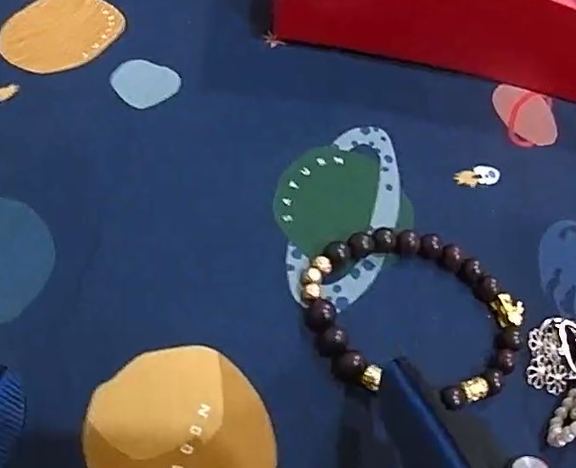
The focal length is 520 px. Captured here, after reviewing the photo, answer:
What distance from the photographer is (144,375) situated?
0.123 meters

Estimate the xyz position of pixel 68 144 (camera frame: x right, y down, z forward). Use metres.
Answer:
(-0.070, -0.029, 0.154)

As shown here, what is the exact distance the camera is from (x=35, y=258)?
0.431ft

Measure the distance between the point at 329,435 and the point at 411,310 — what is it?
45 millimetres

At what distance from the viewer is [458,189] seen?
7.13 inches

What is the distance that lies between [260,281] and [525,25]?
15.6 centimetres

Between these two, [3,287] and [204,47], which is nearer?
[3,287]

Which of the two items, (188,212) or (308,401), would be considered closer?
(308,401)

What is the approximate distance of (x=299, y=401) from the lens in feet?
0.422

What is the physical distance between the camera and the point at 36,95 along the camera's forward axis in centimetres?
16.3

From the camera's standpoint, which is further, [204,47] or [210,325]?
[204,47]

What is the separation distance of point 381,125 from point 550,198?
0.251 ft

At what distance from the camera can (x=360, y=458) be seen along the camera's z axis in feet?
0.408

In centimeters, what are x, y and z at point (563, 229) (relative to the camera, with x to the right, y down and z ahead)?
(10.9, -0.1, 18.4)

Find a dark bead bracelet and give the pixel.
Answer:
(409, 316)

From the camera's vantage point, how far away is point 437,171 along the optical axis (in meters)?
0.183

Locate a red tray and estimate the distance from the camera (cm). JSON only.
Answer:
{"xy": [452, 10], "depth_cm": 18.7}

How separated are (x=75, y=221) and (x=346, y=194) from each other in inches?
3.34

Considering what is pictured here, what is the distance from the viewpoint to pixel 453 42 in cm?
20.2
